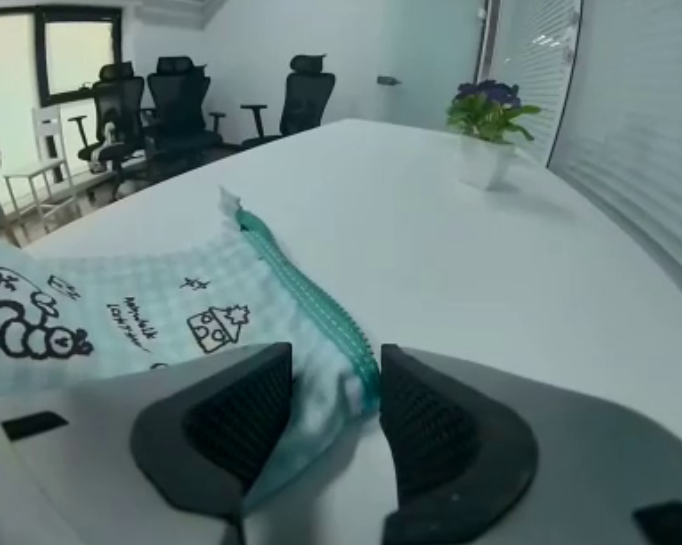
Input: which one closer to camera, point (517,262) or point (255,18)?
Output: In the comparison between point (517,262) and point (255,18), the closer to the camera is point (517,262).
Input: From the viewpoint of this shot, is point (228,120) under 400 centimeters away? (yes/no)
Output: yes
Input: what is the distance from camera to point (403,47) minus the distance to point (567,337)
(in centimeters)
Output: Along the optical axis, point (403,47) is offset behind point (567,337) by 173 centimeters.
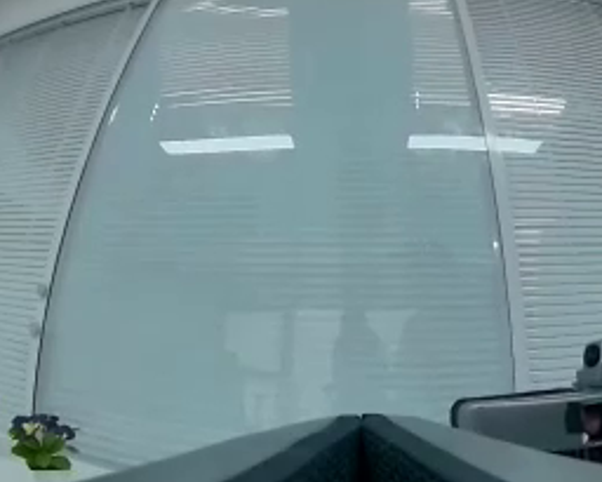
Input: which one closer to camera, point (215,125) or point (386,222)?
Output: In the comparison between point (215,125) and point (386,222), the closer to the camera is point (386,222).
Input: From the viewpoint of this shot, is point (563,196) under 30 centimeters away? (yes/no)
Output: no
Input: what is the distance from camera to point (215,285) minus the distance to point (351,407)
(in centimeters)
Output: Along the optical axis, point (215,285) is offset behind point (351,407) by 13 centimeters.
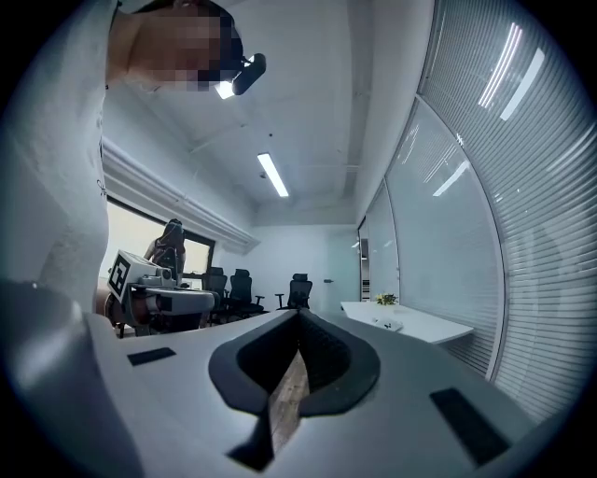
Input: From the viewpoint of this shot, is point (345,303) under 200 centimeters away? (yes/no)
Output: yes
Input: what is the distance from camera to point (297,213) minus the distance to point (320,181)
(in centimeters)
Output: Along the optical axis, point (297,213) is offset behind point (320,181) by 58 centimeters.
